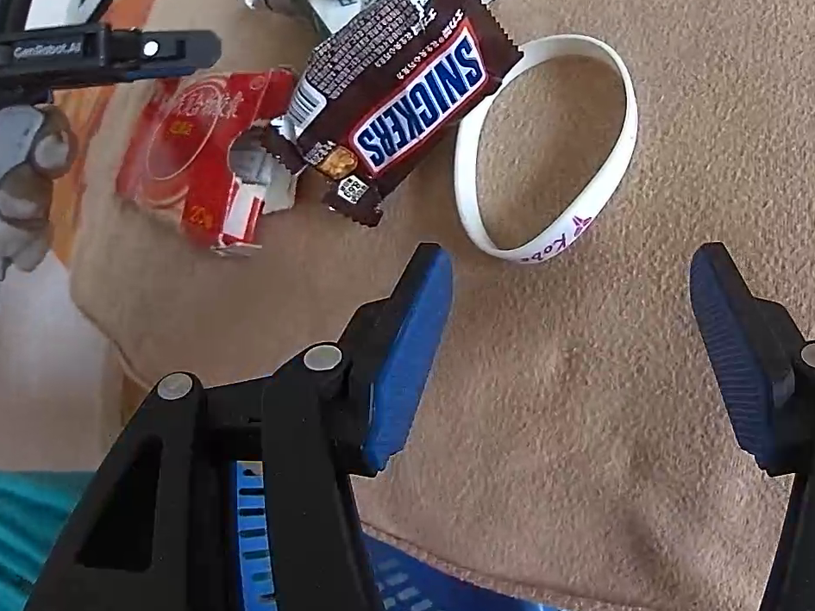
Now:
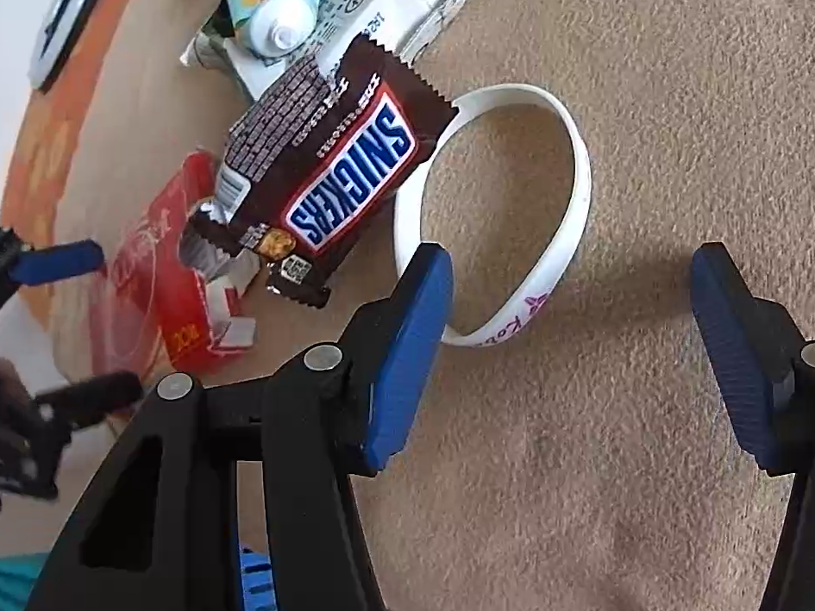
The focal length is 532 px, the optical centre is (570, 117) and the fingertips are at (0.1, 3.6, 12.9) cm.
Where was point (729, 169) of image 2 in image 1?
[759, 121]
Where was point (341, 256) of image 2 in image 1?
[398, 180]
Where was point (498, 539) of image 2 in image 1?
[518, 454]
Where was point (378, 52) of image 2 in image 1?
out of view
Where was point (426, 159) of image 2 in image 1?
[491, 94]
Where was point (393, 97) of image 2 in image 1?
[472, 32]
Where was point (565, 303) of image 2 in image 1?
[607, 228]
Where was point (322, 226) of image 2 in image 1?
[387, 148]
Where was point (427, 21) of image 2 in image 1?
out of view
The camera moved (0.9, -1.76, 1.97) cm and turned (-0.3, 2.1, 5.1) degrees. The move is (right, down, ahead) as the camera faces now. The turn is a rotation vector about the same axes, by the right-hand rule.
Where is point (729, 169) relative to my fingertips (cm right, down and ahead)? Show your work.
Match in image 1: (759, 121)
Lens distortion: small
With the camera's turn undone = (759, 121) rotated by (0.3, -2.1, -5.1) degrees = (737, 102)
Disparity in y = 102 - 169 = -67 px
Pixels from centre = 102 - 117 = -15 px
Depth = (focal length * move down - pixels from centre * move ahead) / disparity = (532 * (-1.76) - (-15) * 1.97) / (-67) = (-936.32 - (-29.55)) / (-67) = -906.77 / (-67) = 13.5 cm
Right of the camera: about 4.2 cm
Down from the camera: about 1.4 cm
From the fingertips = (right, down, depth) - fingertips = (4.2, 1.4, 13.5) - (0.1, 3.6, 12.9) = (4.1, -2.2, 0.6) cm
Is that point where the fingertips would close? no
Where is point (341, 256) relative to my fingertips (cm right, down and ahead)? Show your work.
Match in image 1: (398, 180)
Lens distortion: too large to triangulate
Depth: about 14.9 cm
Right of the camera: about -7.1 cm
Down from the camera: about 4.3 cm
From the fingertips = (right, down, depth) - fingertips = (-7.1, 4.3, 14.9) - (0.1, 3.6, 12.9) = (-7.2, 0.7, 2.0) cm
Is that point where the fingertips would close? no
